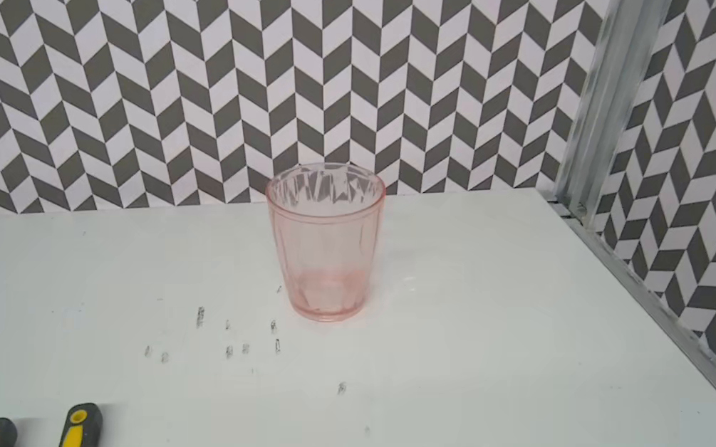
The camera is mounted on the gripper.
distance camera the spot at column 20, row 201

Around 443 millimetres.

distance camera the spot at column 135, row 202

Around 467 millimetres.

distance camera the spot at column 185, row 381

Around 270 millimetres.

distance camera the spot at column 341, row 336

Around 316 millimetres.

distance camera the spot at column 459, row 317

Around 344 millimetres.

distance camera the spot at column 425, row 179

Around 518 millimetres.

